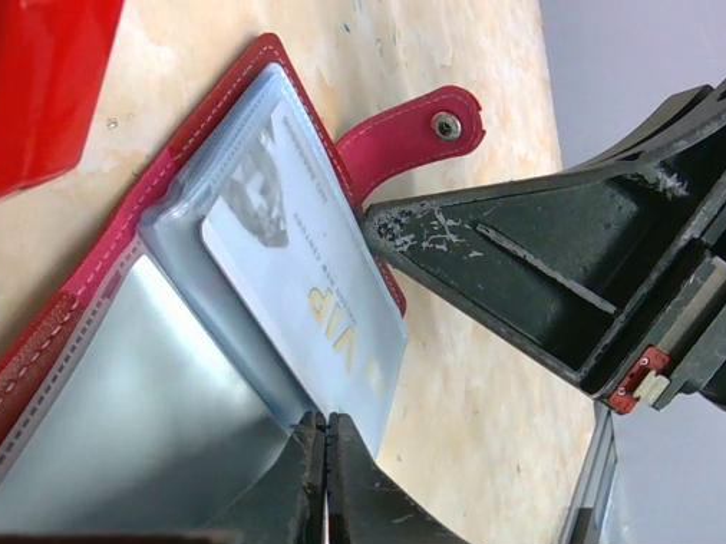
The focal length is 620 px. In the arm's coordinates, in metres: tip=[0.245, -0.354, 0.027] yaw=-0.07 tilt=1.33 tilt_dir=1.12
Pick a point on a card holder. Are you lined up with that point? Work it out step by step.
Card holder: at (109, 416)
Where the gripper would land, going straight down: (272, 429)
Offset right in the picture ~ -0.053 m
Offset up in the picture ~ -0.004 m
Picture right, in the arm's axes = (cos(yaw), sin(yaw)) = (cos(-0.07), sin(-0.07)) = (0.998, -0.070)
Picture up, in the arm's axes = (-sin(yaw), cos(yaw)) = (0.070, 0.998)
Move = offset right * picture right + offset up * picture up = -0.053 * (0.998, -0.070) + (-0.004) * (0.070, 0.998) = (-0.053, 0.000) m
New position = tip + move = (0.245, -0.354) + (-0.053, 0.000) = (0.192, -0.354) m
Distance to move = sqrt((-0.053)**2 + 0.000**2) = 0.053 m
Lined up (within 0.02 m)? 0.053 >= 0.02, so no
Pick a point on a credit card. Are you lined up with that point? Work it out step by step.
Credit card: at (303, 287)
Where the gripper would land, going straight down: (272, 429)
Offset right in the picture ~ -0.010 m, ignoring height (the point only appears right of the landing spot because of the viewpoint)
Offset up in the picture ~ 0.031 m
Picture right, in the arm's axes = (cos(yaw), sin(yaw)) = (cos(-0.07), sin(-0.07)) = (0.998, -0.070)
Picture up, in the arm's axes = (-sin(yaw), cos(yaw)) = (0.070, 0.998)
Move = offset right * picture right + offset up * picture up = -0.010 * (0.998, -0.070) + 0.031 * (0.070, 0.998) = (-0.008, 0.032) m
New position = tip + move = (0.245, -0.354) + (-0.008, 0.032) = (0.237, -0.322) m
Distance to move = sqrt((-0.008)**2 + 0.032**2) = 0.033 m
Lined up (within 0.02 m)? 0.033 >= 0.02, so no
